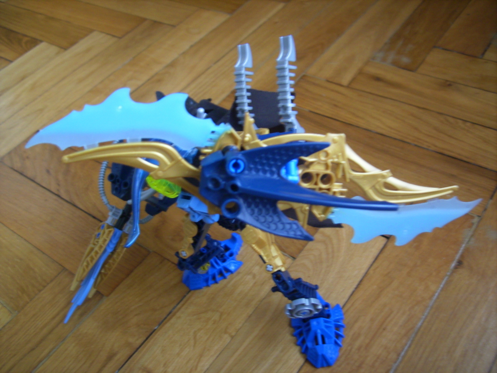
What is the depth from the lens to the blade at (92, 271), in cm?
34.3
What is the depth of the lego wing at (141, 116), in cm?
17.4
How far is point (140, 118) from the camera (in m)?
0.17
